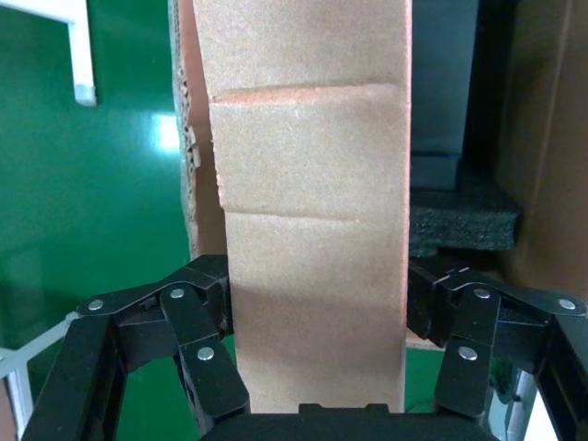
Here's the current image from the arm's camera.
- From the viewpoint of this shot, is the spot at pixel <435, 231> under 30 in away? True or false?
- True.
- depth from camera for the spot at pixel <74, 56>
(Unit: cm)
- ~125.8 cm.
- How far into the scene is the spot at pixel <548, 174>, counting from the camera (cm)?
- ~37.2 cm.
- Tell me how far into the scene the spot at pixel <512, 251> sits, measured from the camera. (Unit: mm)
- ~436 mm.
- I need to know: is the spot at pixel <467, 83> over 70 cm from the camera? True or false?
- False.
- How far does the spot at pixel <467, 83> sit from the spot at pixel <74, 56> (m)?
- ~1.247 m.
